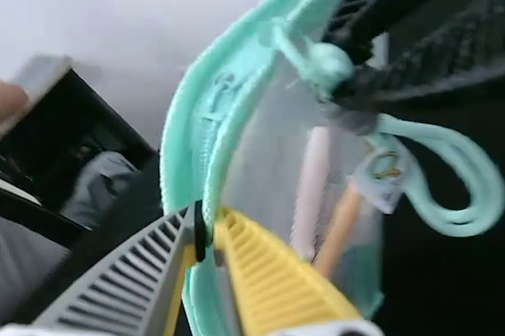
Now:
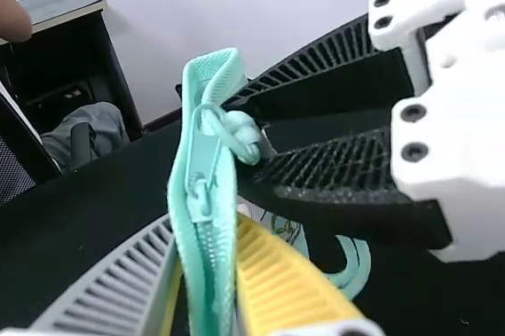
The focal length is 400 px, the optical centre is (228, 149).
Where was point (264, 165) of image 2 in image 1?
moved
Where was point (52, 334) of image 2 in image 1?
on the gripper
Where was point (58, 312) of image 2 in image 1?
on the gripper
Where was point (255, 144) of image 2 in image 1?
moved
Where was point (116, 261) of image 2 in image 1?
on the gripper
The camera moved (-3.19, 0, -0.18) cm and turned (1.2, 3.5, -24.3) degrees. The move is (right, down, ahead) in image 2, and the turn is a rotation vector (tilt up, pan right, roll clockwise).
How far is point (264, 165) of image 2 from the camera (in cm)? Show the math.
In image 1: it moved, so can't triangulate
Depth by eye ~ 13.8 cm
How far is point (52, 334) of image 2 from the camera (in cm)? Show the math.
In image 1: it moves with the camera, so can't triangulate
Depth by eye ~ 7.6 cm
